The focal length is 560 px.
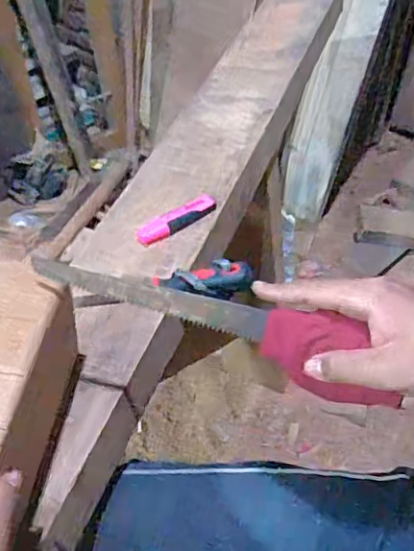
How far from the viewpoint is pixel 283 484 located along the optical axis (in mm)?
516

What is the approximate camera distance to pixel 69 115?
7.399 feet

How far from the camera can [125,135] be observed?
7.618 feet

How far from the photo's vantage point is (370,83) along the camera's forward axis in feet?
5.588

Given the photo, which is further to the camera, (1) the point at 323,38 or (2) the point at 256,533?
(1) the point at 323,38

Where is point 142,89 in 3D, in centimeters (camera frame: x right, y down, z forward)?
(-23.9, -70.2, 224.0)

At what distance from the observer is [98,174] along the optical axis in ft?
7.307

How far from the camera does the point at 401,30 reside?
5.321 feet

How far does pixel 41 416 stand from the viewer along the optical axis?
500mm

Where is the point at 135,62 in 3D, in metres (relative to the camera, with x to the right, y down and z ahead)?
(-0.256, -0.779, 2.184)

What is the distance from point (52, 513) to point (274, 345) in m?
0.235

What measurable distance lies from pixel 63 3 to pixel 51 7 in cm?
4.8

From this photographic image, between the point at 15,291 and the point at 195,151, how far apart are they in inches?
16.16

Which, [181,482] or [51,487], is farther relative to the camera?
[181,482]

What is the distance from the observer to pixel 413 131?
203.9 cm

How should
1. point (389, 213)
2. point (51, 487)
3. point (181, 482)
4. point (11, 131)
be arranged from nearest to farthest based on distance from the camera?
point (51, 487) → point (181, 482) → point (389, 213) → point (11, 131)

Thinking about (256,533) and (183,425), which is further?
(183,425)

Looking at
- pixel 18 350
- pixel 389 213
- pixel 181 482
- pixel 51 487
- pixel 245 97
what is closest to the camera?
pixel 18 350

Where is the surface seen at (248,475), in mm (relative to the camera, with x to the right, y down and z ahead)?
(40, 194, 524)

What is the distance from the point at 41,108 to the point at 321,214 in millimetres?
1115

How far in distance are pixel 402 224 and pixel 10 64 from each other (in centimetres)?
144.5

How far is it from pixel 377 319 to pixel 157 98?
2.046m

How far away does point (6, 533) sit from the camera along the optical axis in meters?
0.323
